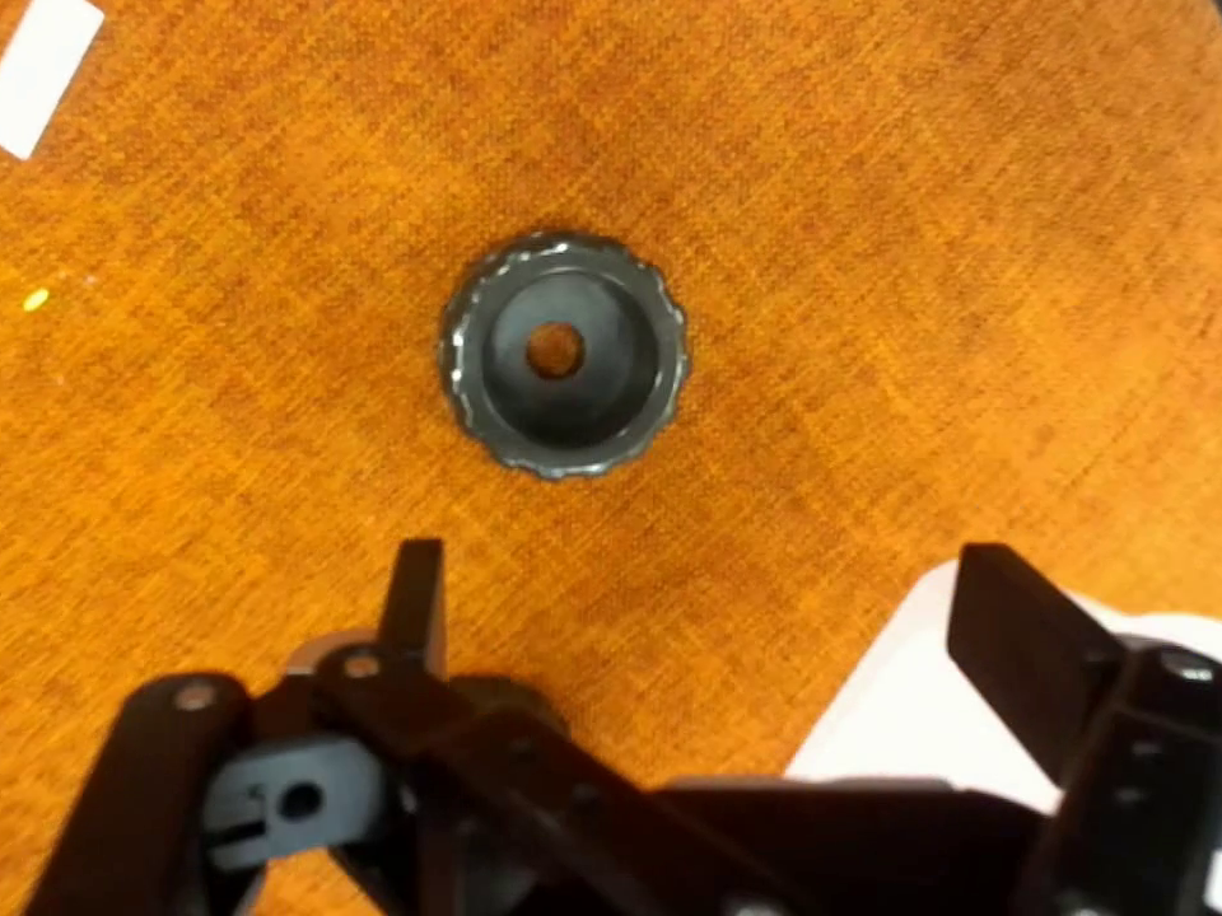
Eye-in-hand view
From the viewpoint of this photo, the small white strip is 21.1 cm away.
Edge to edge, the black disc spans 6.2 cm.
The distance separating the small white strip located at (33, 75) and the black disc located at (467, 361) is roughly 11.7 cm.
